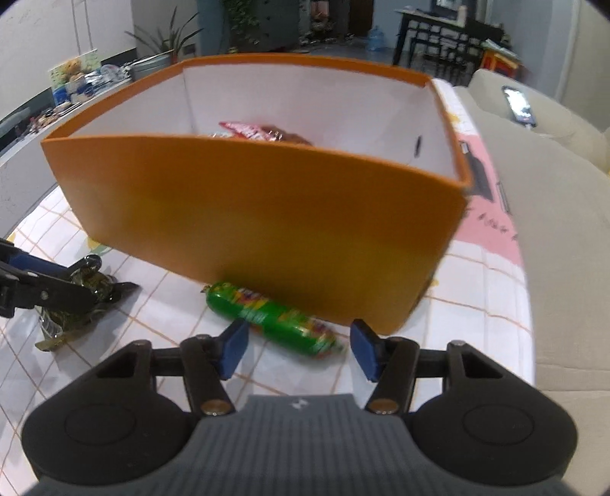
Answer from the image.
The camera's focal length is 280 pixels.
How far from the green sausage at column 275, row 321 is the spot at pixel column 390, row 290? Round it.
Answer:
Around 6 cm.
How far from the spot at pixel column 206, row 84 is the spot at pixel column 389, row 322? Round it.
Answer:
Around 32 cm.
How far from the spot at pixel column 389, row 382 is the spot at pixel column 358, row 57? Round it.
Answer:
Around 390 cm.
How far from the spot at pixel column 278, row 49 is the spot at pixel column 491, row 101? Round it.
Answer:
Around 321 cm.
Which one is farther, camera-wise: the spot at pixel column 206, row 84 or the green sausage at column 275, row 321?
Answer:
Looks like the spot at pixel column 206, row 84.
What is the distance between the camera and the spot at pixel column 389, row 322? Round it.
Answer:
Approximately 15 cm.
